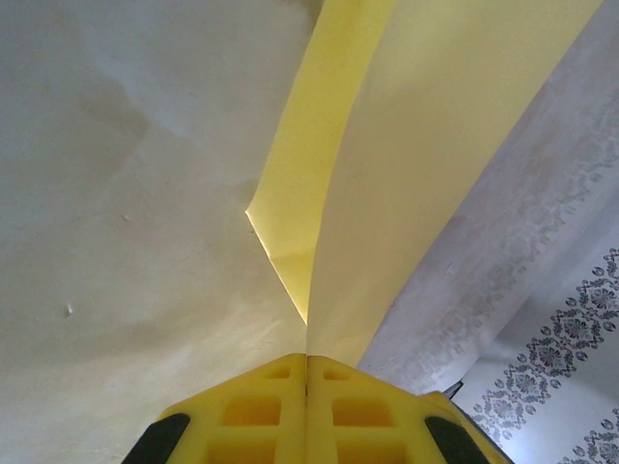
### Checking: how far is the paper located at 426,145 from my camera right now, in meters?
Depth: 0.113 meters.

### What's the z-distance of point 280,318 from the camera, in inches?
Looks like 4.6 inches.

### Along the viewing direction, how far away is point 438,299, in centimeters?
Roughly 23.0 centimeters from the viewpoint.

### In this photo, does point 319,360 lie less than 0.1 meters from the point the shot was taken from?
Yes.

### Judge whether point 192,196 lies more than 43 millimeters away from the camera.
Yes.

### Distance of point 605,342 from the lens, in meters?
0.552 meters, roughly.

